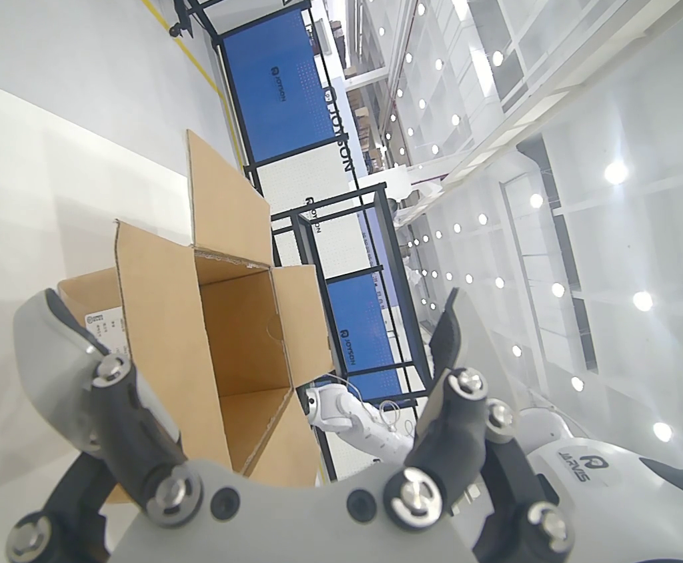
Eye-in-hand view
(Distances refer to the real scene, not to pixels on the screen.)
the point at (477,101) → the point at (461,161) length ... 0.84 m
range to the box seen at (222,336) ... 0.57 m
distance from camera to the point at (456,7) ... 4.28 m
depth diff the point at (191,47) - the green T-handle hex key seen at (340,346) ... No green T-handle hex key in view
